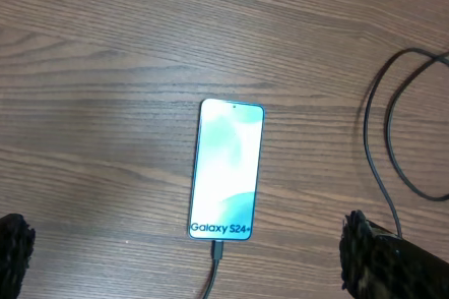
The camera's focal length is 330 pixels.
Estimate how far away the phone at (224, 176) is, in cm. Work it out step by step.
Real span ≈ 15.9 cm
Edge pixels: (218, 239), (233, 101)
Apparent span = √((233 - 218)² + (239 - 101)²) = 139 px
Distance = focal length × real span / apparent span = 330 × 15.9 / 139 = 37.7 cm
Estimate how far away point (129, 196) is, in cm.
36.4
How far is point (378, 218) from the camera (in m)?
0.427
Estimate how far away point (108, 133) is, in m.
0.359
